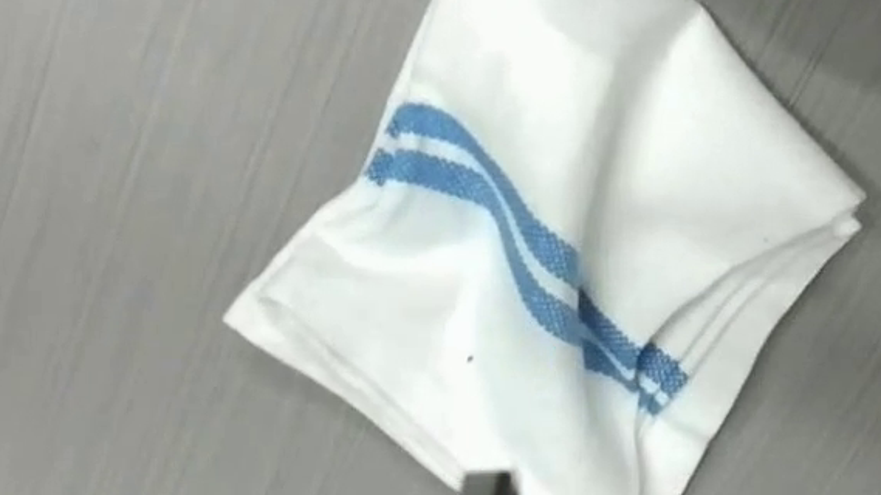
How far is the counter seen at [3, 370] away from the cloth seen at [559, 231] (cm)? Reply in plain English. The counter seen at [3, 370] and the cloth seen at [559, 231] are 18.9 cm apart.
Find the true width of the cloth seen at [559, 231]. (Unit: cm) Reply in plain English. The width of the cloth seen at [559, 231] is 13.5 cm.
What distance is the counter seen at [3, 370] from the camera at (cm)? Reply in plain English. In camera coordinates, the counter seen at [3, 370] has a depth of 36.4 cm.
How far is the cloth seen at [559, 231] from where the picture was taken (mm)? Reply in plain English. The cloth seen at [559, 231] sits 321 mm from the camera.
